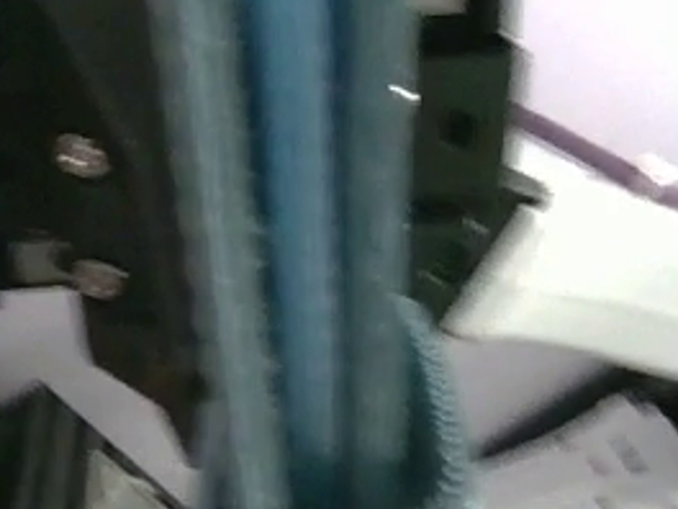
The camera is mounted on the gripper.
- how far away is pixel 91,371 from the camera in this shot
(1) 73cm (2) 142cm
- 1
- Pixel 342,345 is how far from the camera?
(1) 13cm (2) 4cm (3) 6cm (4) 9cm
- 3
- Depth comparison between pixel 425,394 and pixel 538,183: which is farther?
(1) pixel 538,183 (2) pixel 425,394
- 1
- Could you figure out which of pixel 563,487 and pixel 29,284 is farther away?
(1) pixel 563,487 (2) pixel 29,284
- 1
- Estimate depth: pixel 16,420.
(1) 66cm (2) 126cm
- 1
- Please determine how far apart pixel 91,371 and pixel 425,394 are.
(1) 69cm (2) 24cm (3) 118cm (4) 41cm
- 1
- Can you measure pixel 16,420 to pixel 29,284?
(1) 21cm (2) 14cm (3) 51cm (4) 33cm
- 3
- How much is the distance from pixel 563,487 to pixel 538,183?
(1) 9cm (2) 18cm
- 2
